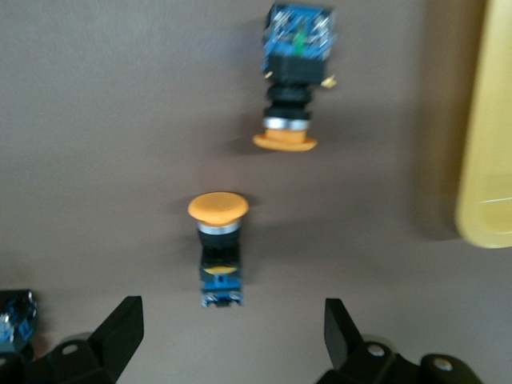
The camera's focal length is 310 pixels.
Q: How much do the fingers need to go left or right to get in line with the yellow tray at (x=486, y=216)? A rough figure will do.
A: I'd say 180 mm to the right.
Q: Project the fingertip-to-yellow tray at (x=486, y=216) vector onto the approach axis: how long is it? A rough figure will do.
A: Around 66 mm forward.
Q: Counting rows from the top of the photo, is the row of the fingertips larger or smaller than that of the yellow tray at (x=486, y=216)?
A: The row number is larger for the fingertips.
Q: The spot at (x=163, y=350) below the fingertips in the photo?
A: Yes.
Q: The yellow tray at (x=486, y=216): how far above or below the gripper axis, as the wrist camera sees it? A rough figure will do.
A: Offset is 35 mm up.
